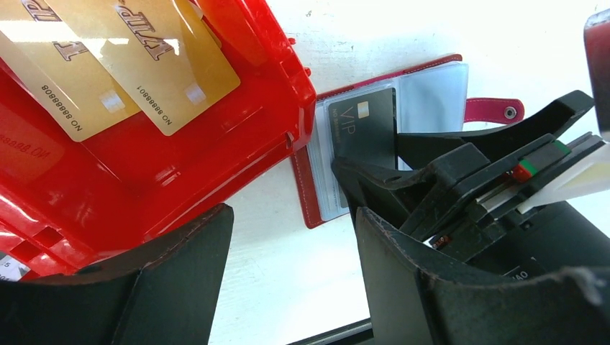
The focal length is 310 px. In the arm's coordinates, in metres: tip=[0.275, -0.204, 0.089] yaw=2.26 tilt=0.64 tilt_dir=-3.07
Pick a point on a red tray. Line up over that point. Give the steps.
Red tray: pixel (144, 187)
Where the gripper would land: (264, 177)
Offset right in the image ≈ -0.069 m
Offset up in the image ≈ -0.007 m
Image right, in the arm's axes = (cos(yaw), sin(yaw)) = (cos(2.26), sin(2.26)) = (-0.636, 0.772)
Image up, in the arm's axes = (-sin(yaw), cos(yaw)) = (-0.772, -0.636)
Move = offset right × image right + offset up × image up = -0.069 × (-0.636, 0.772) + (-0.007) × (-0.772, -0.636) = (0.049, -0.049) m
Target = tip + move = (0.275, -0.204) + (0.049, -0.049) = (0.324, -0.253) m
Length of the move = √(0.049² + (-0.049)²) = 0.069 m
Already lined up (within 0.02 m)? 0.069 ≥ 0.02, so no
